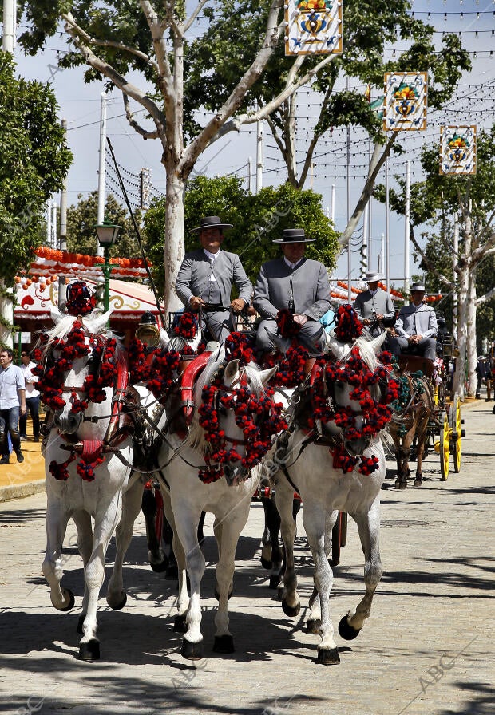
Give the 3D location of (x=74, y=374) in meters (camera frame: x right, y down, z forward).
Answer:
(-1.15, 0.11, 6.73)

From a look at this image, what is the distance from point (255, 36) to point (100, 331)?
12.3m

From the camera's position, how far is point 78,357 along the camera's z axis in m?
6.79

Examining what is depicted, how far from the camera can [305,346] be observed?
8391 millimetres

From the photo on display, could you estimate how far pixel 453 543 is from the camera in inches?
446

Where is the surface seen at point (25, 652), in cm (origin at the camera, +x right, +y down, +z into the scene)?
(-149, 198, 682)

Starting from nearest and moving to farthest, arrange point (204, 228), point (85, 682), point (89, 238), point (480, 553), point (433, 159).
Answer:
point (85, 682)
point (204, 228)
point (480, 553)
point (433, 159)
point (89, 238)

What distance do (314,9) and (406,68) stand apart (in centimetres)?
975

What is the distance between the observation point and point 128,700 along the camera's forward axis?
5.74m

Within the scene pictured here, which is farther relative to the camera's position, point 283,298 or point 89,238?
point 89,238

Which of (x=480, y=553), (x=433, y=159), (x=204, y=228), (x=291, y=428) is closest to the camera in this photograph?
(x=291, y=428)

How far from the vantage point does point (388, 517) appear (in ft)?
43.6

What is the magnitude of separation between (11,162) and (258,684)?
9.92 meters

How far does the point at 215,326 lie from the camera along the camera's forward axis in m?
8.51

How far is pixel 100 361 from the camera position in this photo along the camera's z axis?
6.86 meters

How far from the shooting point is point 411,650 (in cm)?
686

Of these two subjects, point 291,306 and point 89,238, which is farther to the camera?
point 89,238

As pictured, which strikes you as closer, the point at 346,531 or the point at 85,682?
the point at 85,682

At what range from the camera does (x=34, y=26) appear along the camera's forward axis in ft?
57.0

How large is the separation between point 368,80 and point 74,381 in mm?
20184

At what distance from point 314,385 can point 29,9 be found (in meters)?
12.8

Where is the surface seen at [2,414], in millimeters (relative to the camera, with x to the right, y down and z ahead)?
(-4484, 1046, 18625)

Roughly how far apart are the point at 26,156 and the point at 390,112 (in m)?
11.5
